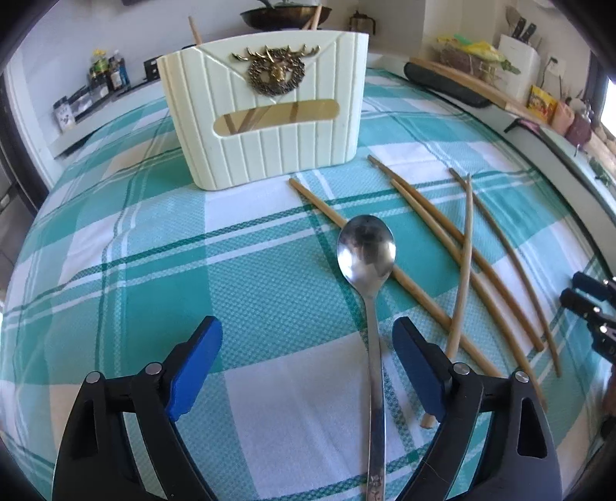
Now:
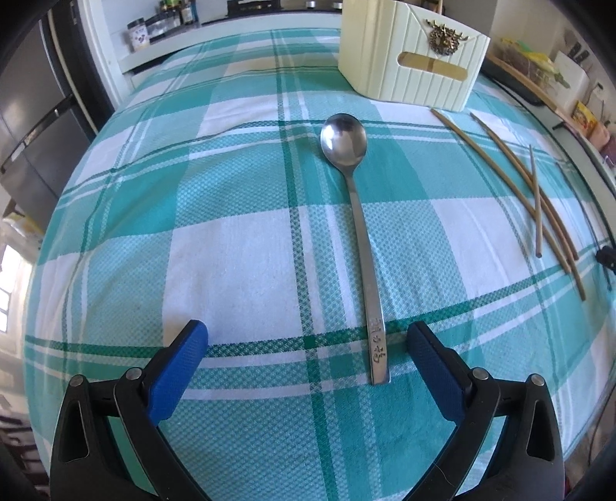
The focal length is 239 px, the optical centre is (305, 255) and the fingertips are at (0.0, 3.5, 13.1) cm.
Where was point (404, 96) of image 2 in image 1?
[249, 173]
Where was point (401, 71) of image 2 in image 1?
[227, 143]
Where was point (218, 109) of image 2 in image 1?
[78, 239]
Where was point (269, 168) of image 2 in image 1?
[86, 336]
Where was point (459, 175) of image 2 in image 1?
[294, 306]
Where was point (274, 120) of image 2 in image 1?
[99, 263]
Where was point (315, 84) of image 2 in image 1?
[158, 184]
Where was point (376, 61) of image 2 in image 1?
[190, 141]
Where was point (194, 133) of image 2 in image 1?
[58, 276]
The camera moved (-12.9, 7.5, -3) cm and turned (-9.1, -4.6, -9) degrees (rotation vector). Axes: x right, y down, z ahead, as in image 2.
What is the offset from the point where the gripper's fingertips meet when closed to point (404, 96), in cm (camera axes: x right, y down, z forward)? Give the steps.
Match in image 1: (249, 173)
Lens distortion: too large to triangulate
Estimated depth ≈ 20.5 cm
Right of the camera ≈ 11.0 cm
Down from the camera ≈ -17.6 cm
From the fingertips = (right, down, depth) − fingertips = (11.0, -17.6, 20.5) − (0.0, 3.5, 13.1) = (11.0, -21.1, 7.4) cm
Between the fingers? no
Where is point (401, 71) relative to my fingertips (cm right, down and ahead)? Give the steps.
Match in image 1: (227, 143)
Lens distortion: too large to triangulate
Estimated depth ≈ 17.7 cm
Right of the camera ≈ 9.9 cm
Down from the camera ≈ -19.0 cm
From the fingertips = (right, down, depth) − fingertips = (9.9, -19.0, 17.7) − (0.0, 3.5, 13.1) = (9.9, -22.5, 4.6) cm
Between the fingers? no
